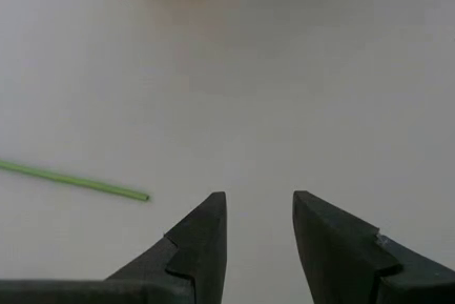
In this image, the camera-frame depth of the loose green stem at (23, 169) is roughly 0.23 m.
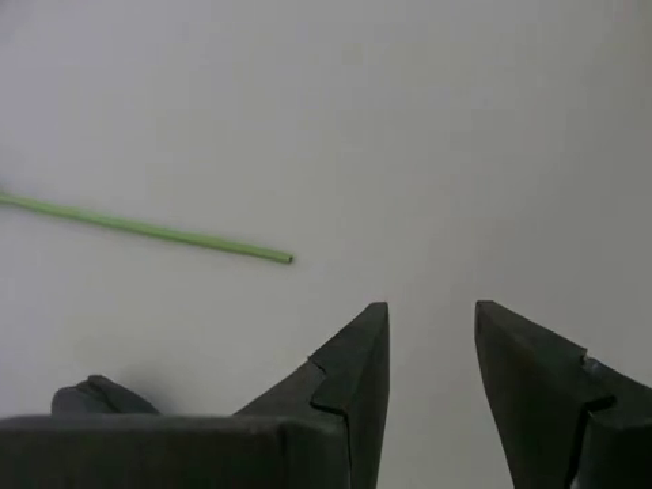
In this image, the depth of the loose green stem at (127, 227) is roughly 0.23 m.
